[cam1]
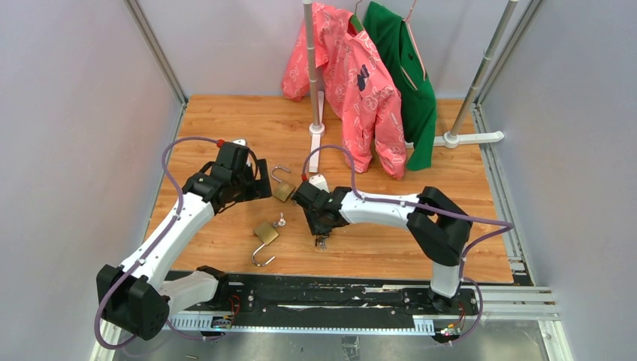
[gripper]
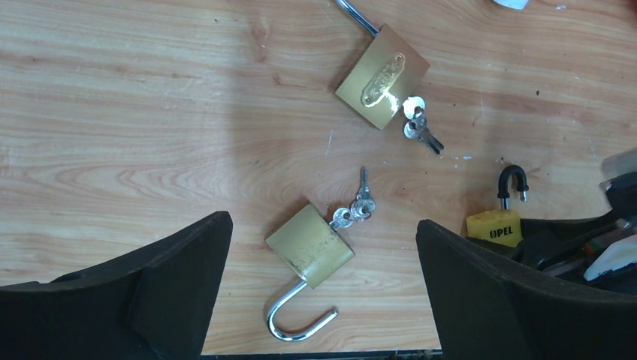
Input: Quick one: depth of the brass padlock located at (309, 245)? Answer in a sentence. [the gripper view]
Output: Measured from the camera, the brass padlock located at (309, 245) is 10.9 inches away.
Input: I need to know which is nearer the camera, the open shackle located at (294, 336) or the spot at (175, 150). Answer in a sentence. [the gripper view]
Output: The nearer to the camera, of the open shackle located at (294, 336) and the spot at (175, 150), is the spot at (175, 150).
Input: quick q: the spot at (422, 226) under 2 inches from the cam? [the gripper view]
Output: no
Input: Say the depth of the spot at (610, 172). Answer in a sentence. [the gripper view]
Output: The distance from the camera to the spot at (610, 172) comes out to 6.6 inches.
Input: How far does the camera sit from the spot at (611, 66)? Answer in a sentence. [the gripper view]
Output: The spot at (611, 66) sits 12.0 inches from the camera.
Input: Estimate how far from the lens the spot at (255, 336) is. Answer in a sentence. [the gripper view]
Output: The spot at (255, 336) sits 12.2 inches from the camera.
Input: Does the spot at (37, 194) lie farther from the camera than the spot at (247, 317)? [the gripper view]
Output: no
